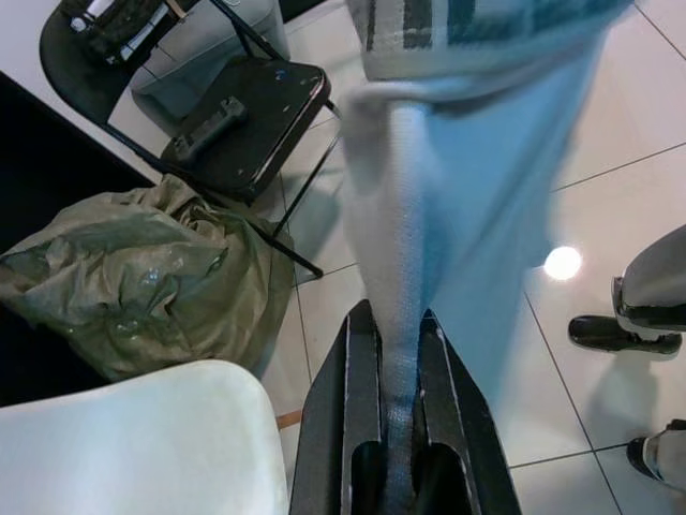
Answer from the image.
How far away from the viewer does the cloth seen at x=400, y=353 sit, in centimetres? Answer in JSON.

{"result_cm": 7.8}

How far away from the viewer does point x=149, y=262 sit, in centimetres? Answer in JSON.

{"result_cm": 87.7}

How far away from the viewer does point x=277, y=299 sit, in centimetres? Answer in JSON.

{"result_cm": 114.4}

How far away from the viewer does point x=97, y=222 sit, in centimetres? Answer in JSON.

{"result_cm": 87.6}

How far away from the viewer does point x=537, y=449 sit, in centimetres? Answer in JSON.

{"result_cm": 86.4}

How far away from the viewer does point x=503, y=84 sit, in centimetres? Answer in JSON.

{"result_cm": 9.9}

